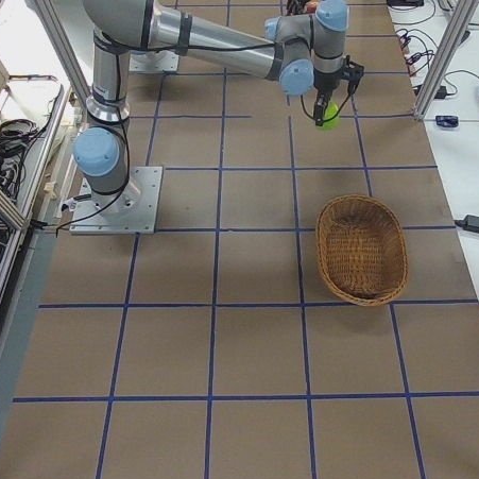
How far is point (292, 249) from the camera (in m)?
1.152
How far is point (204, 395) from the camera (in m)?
0.949
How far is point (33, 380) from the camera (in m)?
0.967
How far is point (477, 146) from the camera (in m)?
1.449
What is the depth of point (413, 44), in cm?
175.1
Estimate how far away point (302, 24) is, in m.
0.894
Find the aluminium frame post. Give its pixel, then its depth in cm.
(461, 22), 109.8 cm
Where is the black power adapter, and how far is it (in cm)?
(475, 224), 125.4 cm
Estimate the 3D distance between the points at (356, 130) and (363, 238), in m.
0.463
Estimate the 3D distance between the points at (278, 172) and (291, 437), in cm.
79.0
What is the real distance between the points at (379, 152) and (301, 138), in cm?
27.2
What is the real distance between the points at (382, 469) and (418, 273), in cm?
51.5
